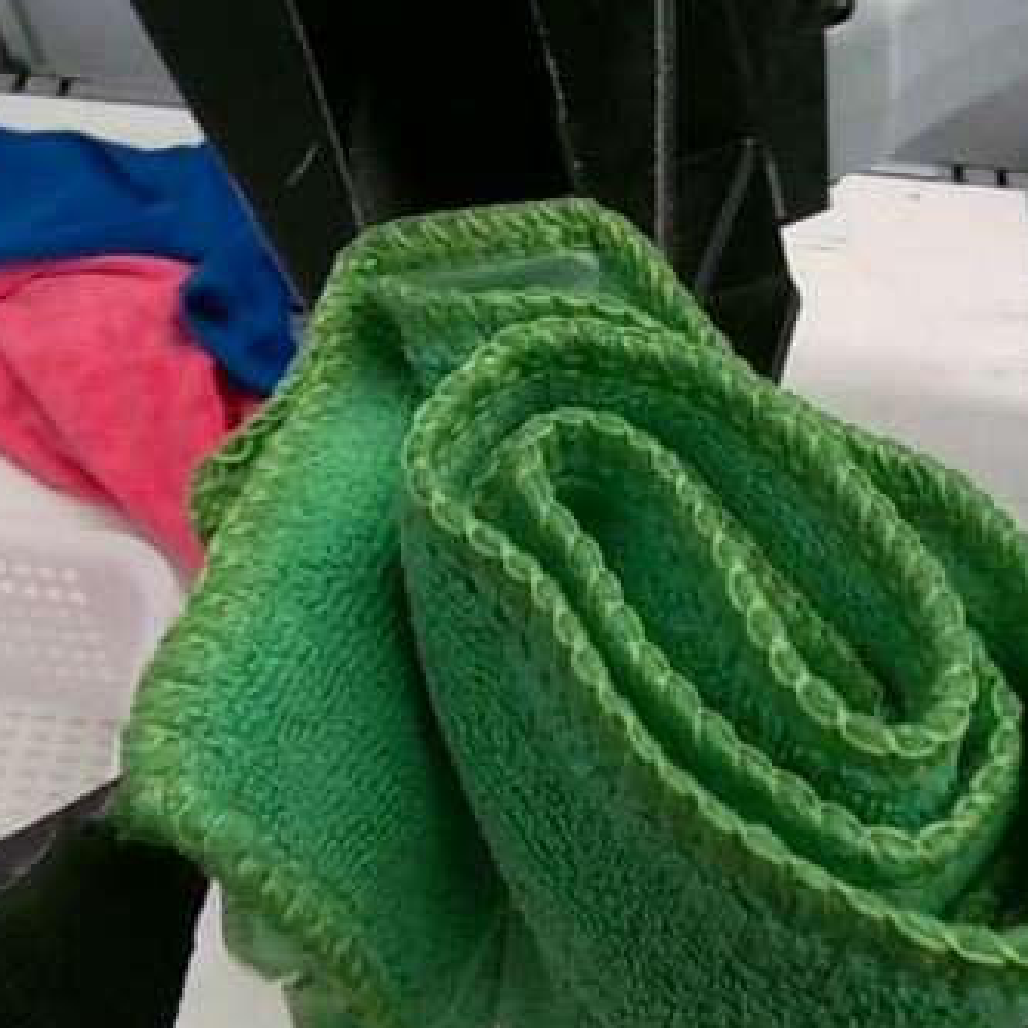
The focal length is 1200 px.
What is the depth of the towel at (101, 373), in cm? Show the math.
Real size: about 14.0 cm
Opposite edges: (37, 477), (170, 262)
Size in pixels = sqrt((170 - 37)^2 + (477 - 262)^2) = 253 px
Distance from the camera = focal length * real size / size in pixels = 1200 * 14.0 / 253 = 66.4 cm
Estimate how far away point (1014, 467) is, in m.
0.675
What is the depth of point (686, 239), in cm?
15.4
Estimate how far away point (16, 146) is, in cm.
72.9
